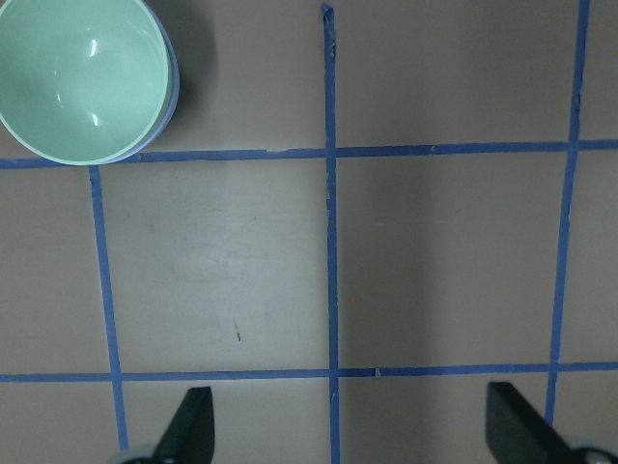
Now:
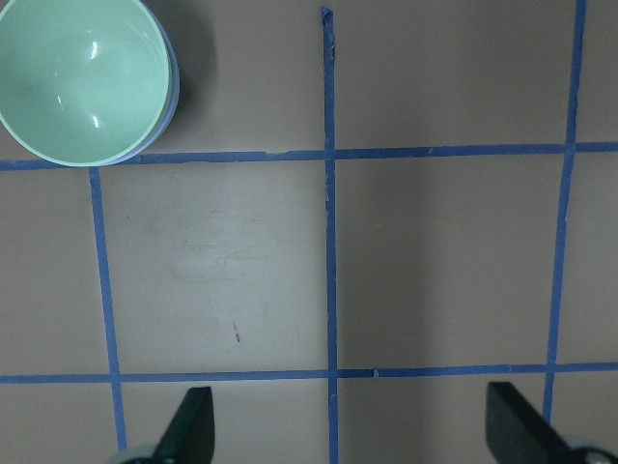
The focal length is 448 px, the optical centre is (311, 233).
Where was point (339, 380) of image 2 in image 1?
[340, 379]
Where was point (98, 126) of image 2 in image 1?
[97, 124]
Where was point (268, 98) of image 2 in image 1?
[269, 95]
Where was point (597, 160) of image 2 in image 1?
[600, 158]
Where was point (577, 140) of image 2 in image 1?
[580, 138]
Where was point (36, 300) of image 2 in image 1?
[36, 298]
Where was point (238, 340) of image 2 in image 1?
[240, 339]
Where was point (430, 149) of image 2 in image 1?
[431, 147]
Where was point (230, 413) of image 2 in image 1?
[231, 412]
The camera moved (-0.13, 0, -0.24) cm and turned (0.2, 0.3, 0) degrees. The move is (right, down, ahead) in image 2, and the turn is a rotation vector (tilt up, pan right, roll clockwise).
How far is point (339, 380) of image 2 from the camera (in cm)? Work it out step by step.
In image 1: (340, 379)
Lens distortion: small
Corrected for the turn = (340, 379) rotated by (-0.2, -0.3, 0) degrees = (338, 381)
Disparity in x = 338 - 339 = -1 px, too small to triangulate
Depth by eye ≈ 49.8 cm
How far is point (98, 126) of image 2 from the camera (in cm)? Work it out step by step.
In image 1: (97, 124)
Lens distortion: small
Corrected for the turn = (97, 124) rotated by (-0.2, -0.3, 0) degrees = (94, 125)
Disparity in x = 94 - 98 = -4 px, too small to triangulate
Depth by eye ≈ 42.8 cm
